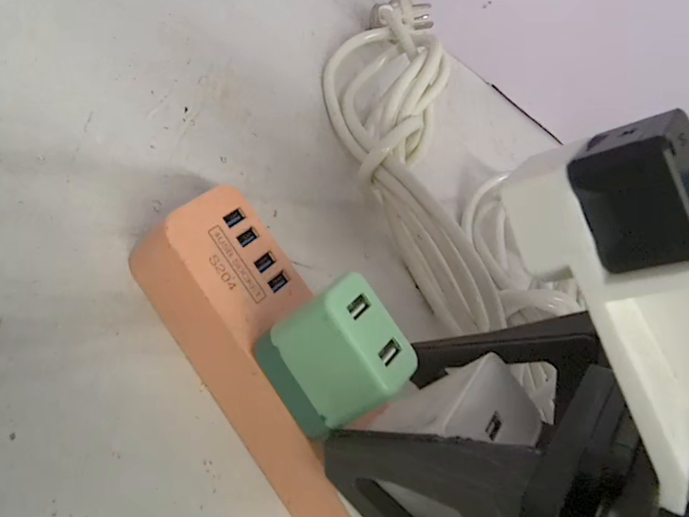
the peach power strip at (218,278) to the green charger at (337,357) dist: 6.1 centimetres
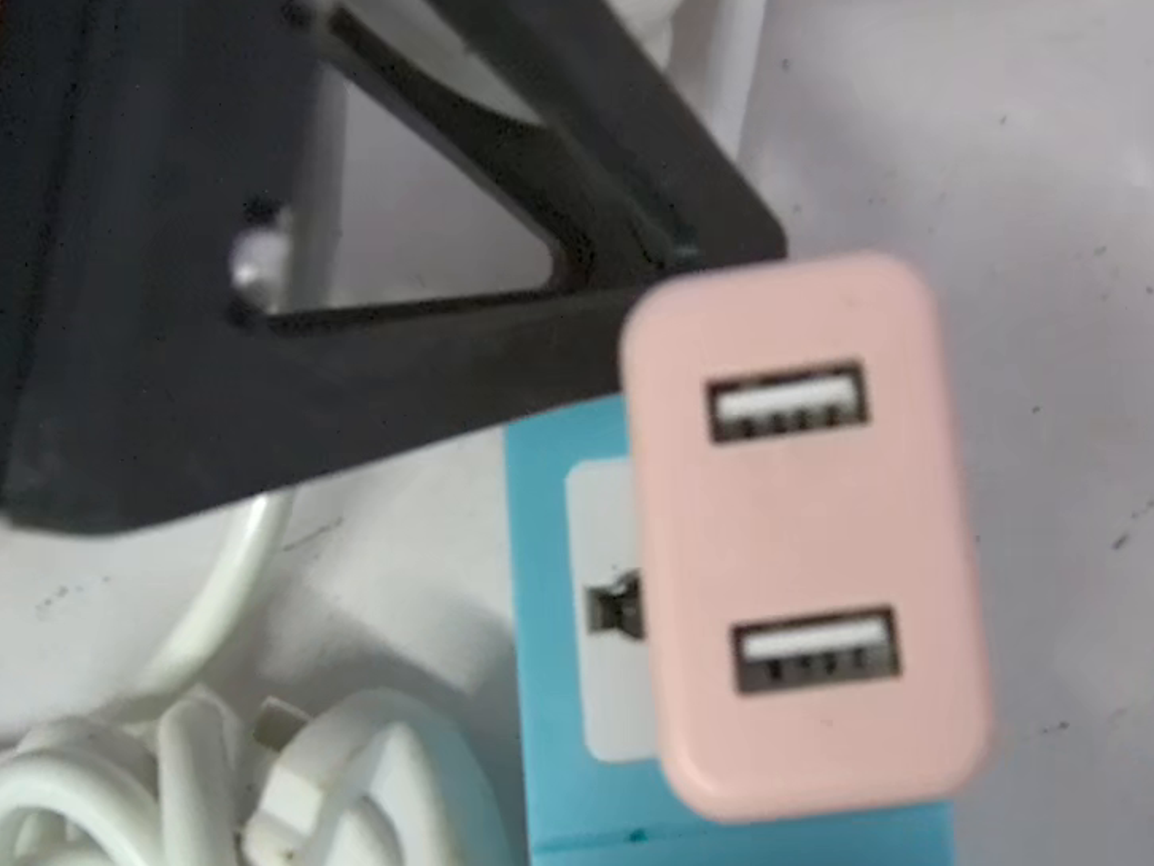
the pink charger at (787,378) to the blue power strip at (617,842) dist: 5.5 centimetres
